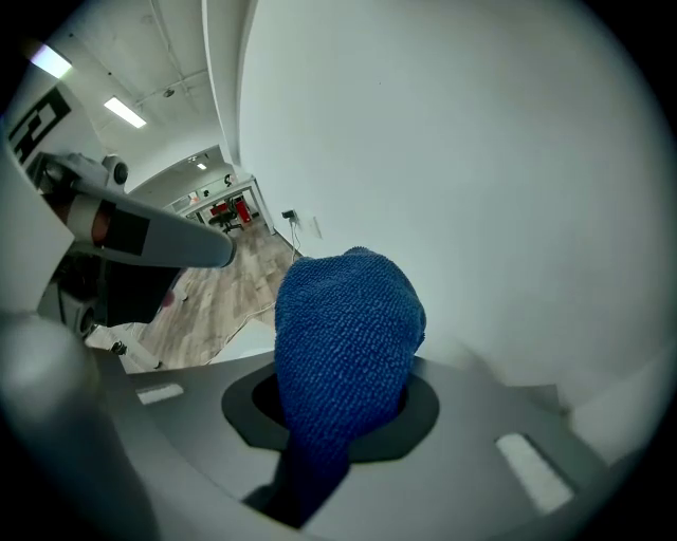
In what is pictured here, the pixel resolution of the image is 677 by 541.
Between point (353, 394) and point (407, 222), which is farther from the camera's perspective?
point (407, 222)

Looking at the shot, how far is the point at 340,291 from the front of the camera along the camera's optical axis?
0.239 ft

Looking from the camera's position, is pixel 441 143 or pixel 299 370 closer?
pixel 299 370

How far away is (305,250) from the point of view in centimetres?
94.1

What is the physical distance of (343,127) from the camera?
0.235 m

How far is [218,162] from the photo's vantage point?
327.6 centimetres

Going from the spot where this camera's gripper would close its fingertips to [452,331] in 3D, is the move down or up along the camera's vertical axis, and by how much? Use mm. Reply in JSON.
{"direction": "down", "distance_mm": 60}

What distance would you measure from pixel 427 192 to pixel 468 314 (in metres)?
0.188

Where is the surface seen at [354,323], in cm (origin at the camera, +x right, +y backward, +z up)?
(0.7, -6.4, -2.3)

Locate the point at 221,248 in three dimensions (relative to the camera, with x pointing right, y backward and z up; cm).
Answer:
(-7.0, -8.3, 1.2)

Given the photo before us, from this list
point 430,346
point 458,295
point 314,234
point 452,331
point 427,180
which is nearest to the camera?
point 427,180

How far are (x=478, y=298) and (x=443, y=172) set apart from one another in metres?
0.169

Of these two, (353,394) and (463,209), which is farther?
(463,209)

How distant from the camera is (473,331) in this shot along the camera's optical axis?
0.200 meters

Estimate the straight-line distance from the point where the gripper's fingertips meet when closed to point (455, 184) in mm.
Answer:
205

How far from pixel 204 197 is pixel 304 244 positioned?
1.769 m

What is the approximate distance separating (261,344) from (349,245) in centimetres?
32.4

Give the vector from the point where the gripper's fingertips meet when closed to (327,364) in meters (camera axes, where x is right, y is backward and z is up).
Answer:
(0.003, 0.050, 0.016)

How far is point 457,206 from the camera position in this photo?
15.5 cm

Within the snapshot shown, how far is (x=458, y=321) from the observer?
0.726 feet

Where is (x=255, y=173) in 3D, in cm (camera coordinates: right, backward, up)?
(-86.2, -140.5, 98.0)

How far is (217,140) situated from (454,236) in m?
4.986

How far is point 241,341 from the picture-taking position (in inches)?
8.62

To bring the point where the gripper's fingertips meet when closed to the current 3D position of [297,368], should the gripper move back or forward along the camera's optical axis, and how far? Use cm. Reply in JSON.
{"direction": "back", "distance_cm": 4.9}

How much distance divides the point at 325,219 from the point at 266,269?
0.896 metres

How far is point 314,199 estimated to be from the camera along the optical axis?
0.492 meters

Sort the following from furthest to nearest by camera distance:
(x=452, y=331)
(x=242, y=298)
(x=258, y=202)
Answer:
1. (x=258, y=202)
2. (x=242, y=298)
3. (x=452, y=331)
